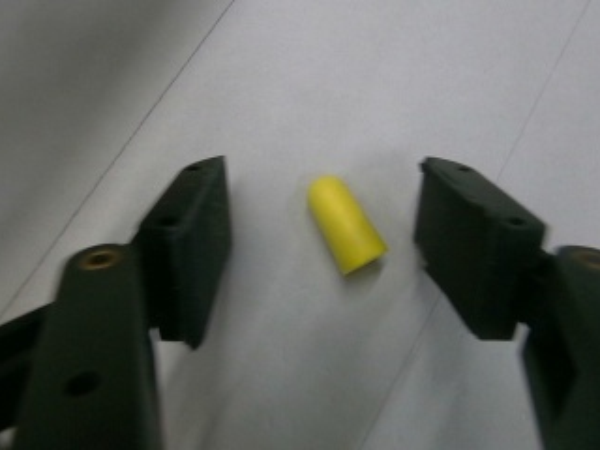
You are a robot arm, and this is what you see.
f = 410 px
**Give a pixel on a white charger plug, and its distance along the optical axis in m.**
I don't see a white charger plug.

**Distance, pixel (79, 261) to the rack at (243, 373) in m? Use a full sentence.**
No rack in view, so I can't say.

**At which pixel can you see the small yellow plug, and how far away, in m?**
(347, 225), 0.097 m

